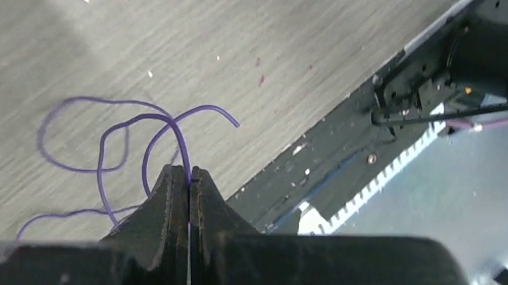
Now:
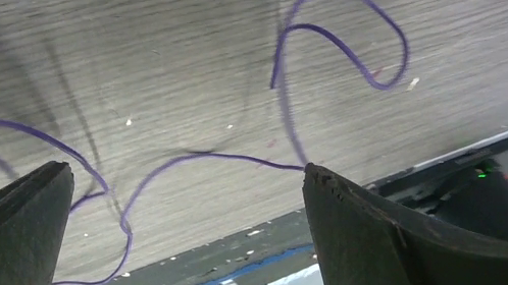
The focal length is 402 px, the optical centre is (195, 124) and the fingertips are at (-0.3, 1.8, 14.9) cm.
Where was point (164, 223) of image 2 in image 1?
[216, 154]
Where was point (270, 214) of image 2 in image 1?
[299, 127]
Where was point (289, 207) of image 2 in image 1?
[310, 117]
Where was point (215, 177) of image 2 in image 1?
[233, 102]
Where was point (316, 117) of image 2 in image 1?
[278, 31]
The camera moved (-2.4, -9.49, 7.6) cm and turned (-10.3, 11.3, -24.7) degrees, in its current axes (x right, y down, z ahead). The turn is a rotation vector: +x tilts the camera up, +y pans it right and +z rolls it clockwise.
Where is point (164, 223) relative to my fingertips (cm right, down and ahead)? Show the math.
In image 1: (216, 154)
Lens distortion: small
Without the rotation = (216, 154) rotated by (10.3, -11.3, 24.7) degrees = (139, 72)
Shift in y = 72 - 223 = -151 px
Pixels from centre = 72 - 124 = -52 px
Depth = (focal length × move down - pixels from centre × move ahead) / shift = (402 × (-9.49) - (-52) × 7.6) / (-151) = (-3814.98 - (-395.2)) / (-151) = -3419.78 / (-151) = 22.6 cm
Right of the camera = (x - centre x) × depth / focal length = (164 - 195) × 22.6 / 402 = -1.7 cm
Down from the camera = (y - centre y) × depth / focal length = (223 - 124) × 22.6 / 402 = 5.6 cm
Offset = (right, down, depth) - fingertips = (-1.7, 5.6, 22.6) - (-0.3, 1.8, 14.9) = (-1.4, 3.8, 7.7) cm
If I closed now, would that point be between the fingertips? no
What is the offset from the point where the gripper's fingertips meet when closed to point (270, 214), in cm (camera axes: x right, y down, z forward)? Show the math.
In image 1: (299, 127)
Lens distortion: small
Without the rotation = (299, 127) rotated by (10.3, -11.3, 24.7) degrees = (225, 83)
Shift in y = 83 - 214 = -131 px
Pixels from centre = 83 - 124 = -41 px
Depth = (focal length × move down - pixels from centre × move ahead) / shift = (402 × (-9.49) - (-41) × 7.6) / (-131) = (-3814.98 - (-311.6)) / (-131) = -3503.38 / (-131) = 26.7 cm
Right of the camera = (x - centre x) × depth / focal length = (270 - 195) × 26.7 / 402 = 5.0 cm
Down from the camera = (y - centre y) × depth / focal length = (214 - 124) × 26.7 / 402 = 6.0 cm
Offset = (right, down, depth) - fingertips = (5.0, 6.0, 26.7) - (-0.3, 1.8, 14.9) = (5.3, 4.2, 11.8) cm
If I closed now, would that point be between the fingertips? no
